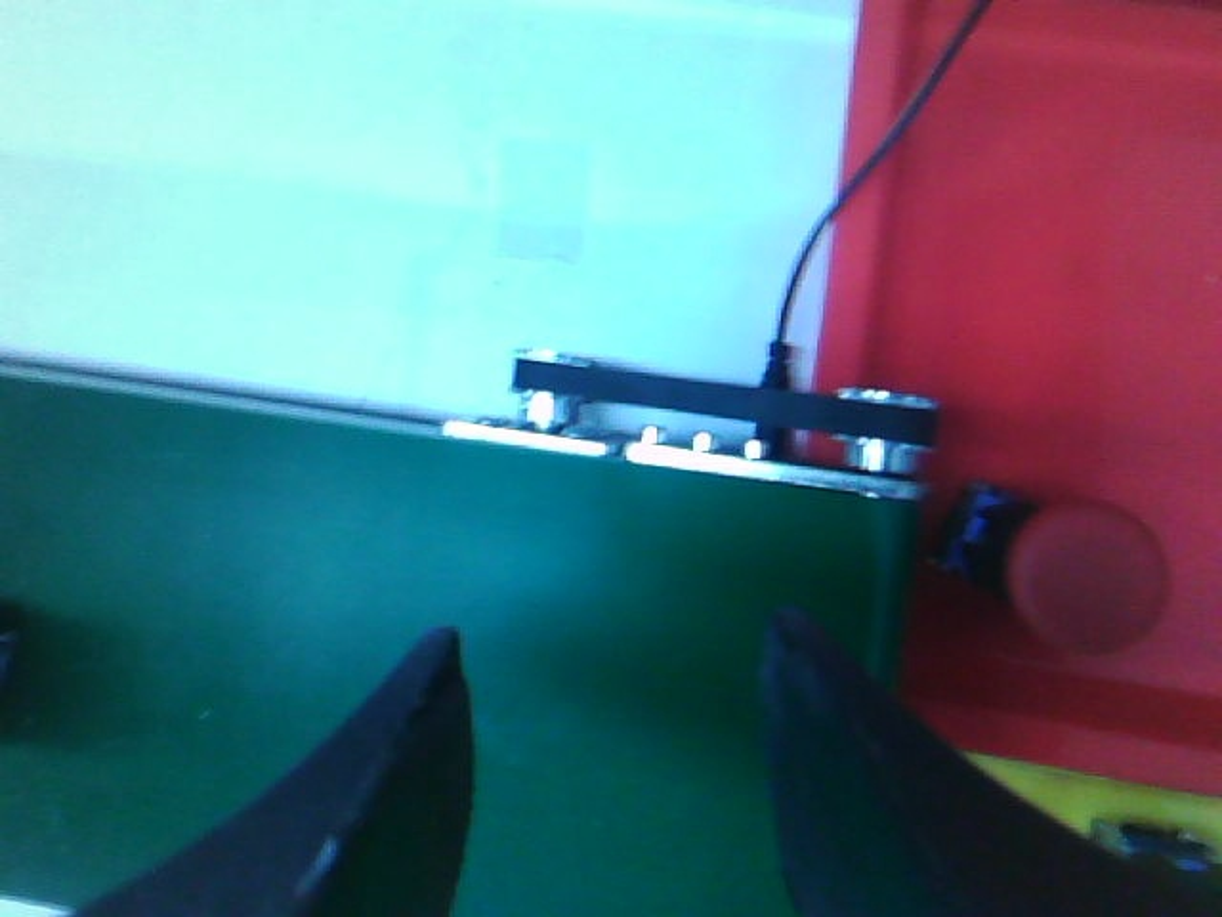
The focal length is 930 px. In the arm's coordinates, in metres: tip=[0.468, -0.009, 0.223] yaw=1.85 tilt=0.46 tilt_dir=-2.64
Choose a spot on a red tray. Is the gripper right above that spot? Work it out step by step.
Red tray: pixel (1028, 262)
Where the gripper would land: (672, 597)
Offset right in the image: about 0.117 m
Offset up in the image: about 0.101 m
Image right, in the arm's axes = (cos(yaw), sin(yaw)) = (cos(1.85), sin(1.85)) = (-0.276, 0.961)
Image up, in the arm's axes = (-sin(yaw), cos(yaw)) = (-0.961, -0.276)
Move = offset right * image right + offset up * image up = 0.117 * (-0.276, 0.961) + 0.101 * (-0.961, -0.276) = (-0.129, 0.085) m
Target = tip + move = (0.468, -0.009) + (-0.129, 0.085) = (0.339, 0.076) m
Distance to move = sqrt((-0.129)^2 + 0.085^2) = 0.154 m
Lined up (within 0.02 m)? 0.154 >= 0.02, so no
